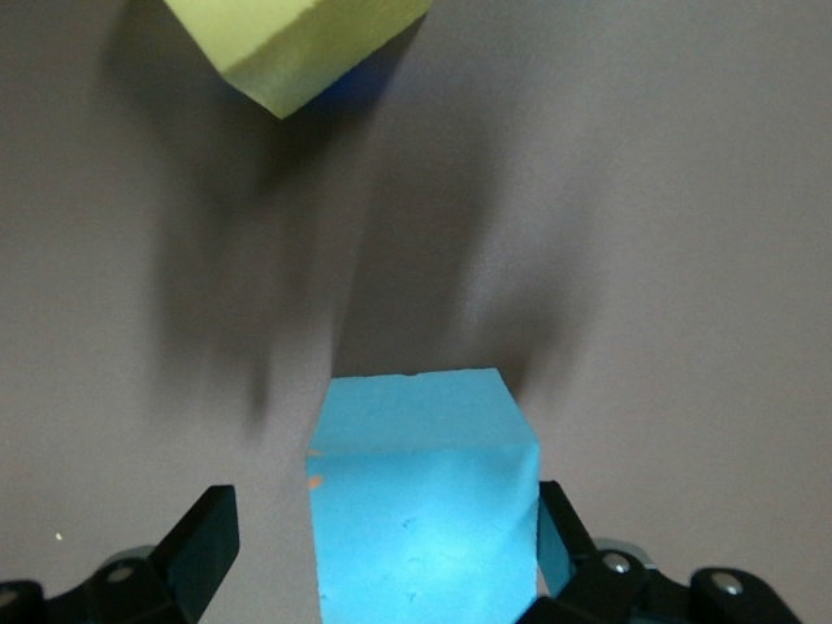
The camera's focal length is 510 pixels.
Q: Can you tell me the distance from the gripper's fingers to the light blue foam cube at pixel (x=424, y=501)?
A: That's about 1.5 inches.
